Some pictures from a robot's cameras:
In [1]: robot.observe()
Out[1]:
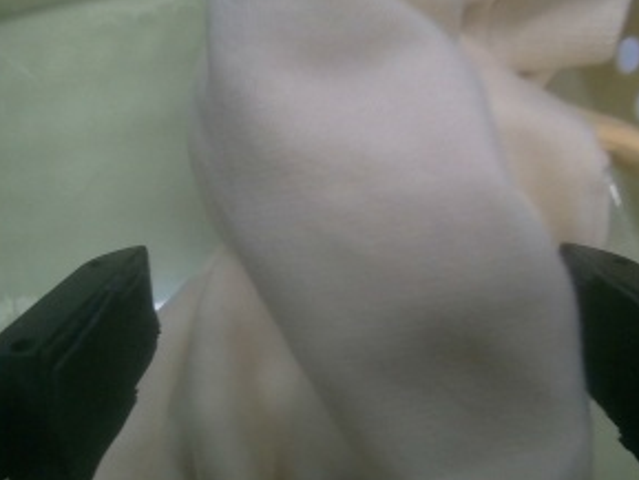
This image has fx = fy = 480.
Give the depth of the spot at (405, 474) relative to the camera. 7.5 cm
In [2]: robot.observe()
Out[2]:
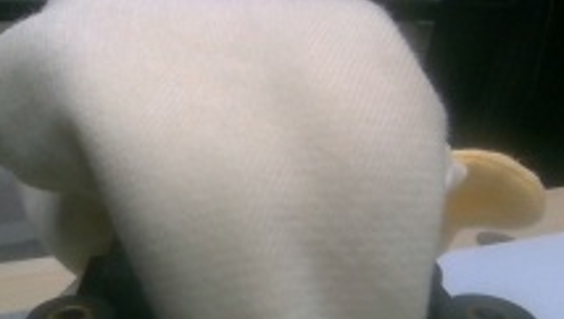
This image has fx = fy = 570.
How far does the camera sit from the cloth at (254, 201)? 6.7 cm
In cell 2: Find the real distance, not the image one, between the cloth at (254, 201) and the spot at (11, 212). 159.1 cm
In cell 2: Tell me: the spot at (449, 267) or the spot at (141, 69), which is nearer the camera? The spot at (141, 69)
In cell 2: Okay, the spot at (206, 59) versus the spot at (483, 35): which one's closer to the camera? The spot at (206, 59)
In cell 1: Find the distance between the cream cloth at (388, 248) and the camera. 7.3 cm
